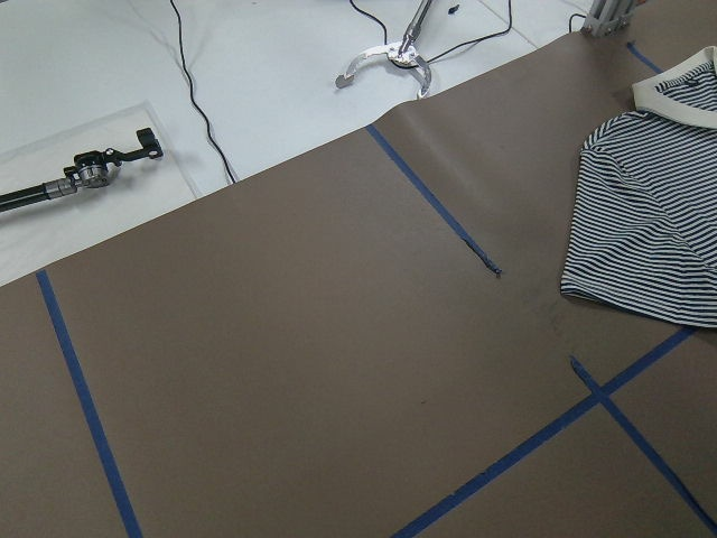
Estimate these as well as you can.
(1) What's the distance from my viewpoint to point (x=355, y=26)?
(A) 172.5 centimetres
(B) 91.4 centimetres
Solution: B
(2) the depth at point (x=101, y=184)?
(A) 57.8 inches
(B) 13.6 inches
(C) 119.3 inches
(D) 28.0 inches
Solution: D
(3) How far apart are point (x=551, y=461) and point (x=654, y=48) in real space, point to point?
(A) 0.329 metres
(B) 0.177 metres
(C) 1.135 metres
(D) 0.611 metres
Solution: D
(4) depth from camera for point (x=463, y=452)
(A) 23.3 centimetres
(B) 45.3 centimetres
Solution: B
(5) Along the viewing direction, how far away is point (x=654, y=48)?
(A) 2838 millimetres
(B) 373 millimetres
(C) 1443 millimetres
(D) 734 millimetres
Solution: D
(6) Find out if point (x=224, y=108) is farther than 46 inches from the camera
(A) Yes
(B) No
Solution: B
